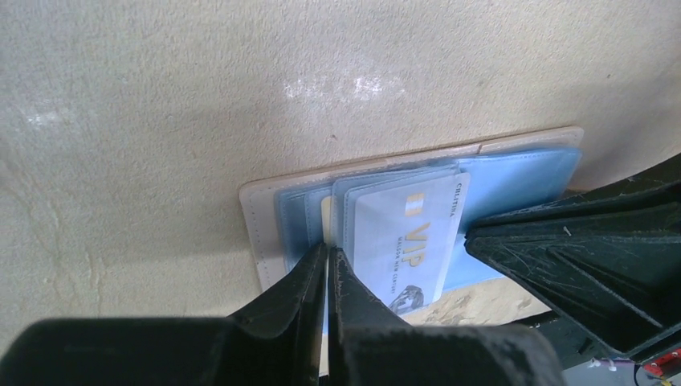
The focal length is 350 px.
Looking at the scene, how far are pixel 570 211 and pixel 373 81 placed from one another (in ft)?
0.35

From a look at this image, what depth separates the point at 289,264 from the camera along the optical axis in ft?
0.51

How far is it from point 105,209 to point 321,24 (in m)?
0.09

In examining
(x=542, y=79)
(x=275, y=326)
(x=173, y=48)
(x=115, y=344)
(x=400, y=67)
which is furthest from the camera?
(x=542, y=79)

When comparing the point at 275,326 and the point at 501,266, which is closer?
the point at 275,326

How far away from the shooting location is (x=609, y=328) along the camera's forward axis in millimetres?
152

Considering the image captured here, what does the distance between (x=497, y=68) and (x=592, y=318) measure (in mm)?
120

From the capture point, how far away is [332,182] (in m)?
0.14

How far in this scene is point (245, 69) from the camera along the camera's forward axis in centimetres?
10.3

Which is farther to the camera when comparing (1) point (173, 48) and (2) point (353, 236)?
(2) point (353, 236)

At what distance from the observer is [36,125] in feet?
0.31

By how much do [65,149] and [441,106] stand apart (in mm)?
126

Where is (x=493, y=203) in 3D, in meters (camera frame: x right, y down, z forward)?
(0.073, 0.003, 0.170)

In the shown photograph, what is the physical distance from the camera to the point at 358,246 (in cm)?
15.4

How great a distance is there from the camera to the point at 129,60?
92 millimetres

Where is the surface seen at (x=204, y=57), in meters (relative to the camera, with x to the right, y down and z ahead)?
(-0.040, -0.039, 0.098)

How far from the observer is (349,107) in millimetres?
121
